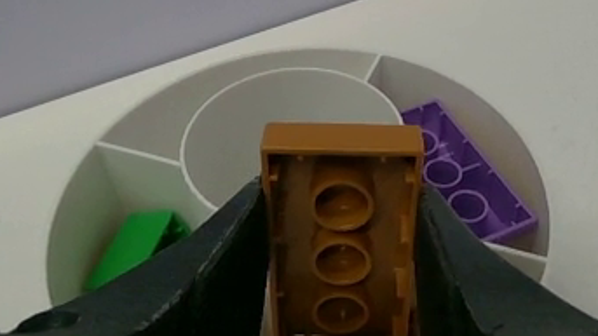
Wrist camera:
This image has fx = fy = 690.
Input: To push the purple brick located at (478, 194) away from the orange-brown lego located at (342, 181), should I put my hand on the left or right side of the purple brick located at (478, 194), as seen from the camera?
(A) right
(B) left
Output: B
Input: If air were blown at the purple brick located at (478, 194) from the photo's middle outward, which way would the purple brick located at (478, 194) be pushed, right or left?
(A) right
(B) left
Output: A
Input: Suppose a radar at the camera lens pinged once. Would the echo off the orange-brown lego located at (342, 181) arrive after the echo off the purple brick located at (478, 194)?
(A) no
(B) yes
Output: A
